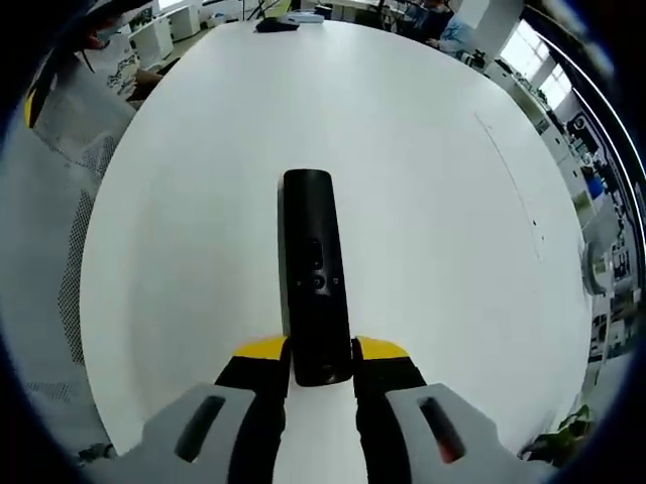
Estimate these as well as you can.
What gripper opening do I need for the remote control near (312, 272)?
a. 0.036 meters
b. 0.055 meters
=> a. 0.036 meters
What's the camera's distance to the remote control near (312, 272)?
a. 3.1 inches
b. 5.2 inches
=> b. 5.2 inches
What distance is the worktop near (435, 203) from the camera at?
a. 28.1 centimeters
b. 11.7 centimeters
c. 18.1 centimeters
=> c. 18.1 centimeters
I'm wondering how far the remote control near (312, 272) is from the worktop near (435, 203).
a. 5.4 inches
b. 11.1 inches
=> a. 5.4 inches
